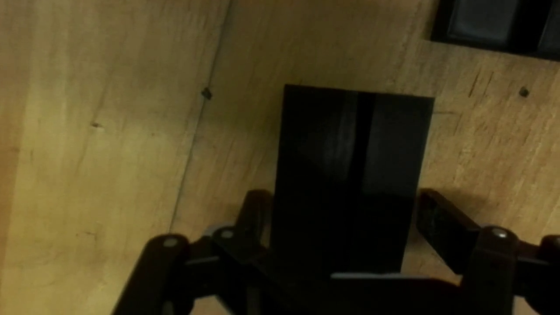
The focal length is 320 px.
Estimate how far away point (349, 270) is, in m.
0.156
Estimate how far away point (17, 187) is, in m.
0.154
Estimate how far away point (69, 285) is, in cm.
16.7
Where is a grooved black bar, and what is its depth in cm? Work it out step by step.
Position in the image: (355, 132)
Edges: (341, 271), (359, 91)
Size in pixels = sqrt((359 - 341)^2 + (271 - 91)^2) = 181 px
Physical size: about 8.5 cm
Distance from the camera = focal length * physical size / size in pixels = 320 * 8.5 / 181 = 15.0 cm
